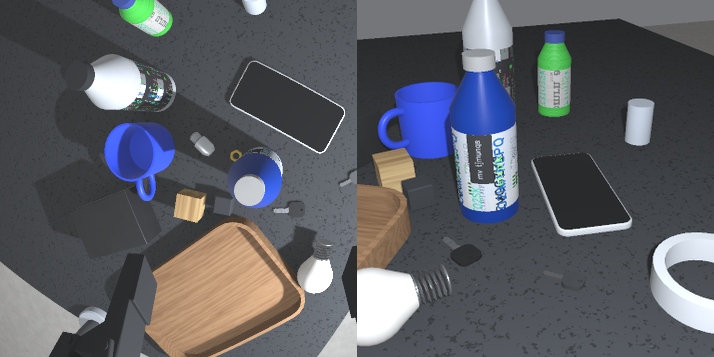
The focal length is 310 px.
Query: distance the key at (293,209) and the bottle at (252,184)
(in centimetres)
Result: 18.4
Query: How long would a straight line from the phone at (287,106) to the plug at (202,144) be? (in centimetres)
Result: 13.6
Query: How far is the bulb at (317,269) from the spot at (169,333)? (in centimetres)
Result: 32.4
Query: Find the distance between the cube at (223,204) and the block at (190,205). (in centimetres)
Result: 4.9
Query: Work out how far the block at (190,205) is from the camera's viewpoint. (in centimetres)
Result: 45.9
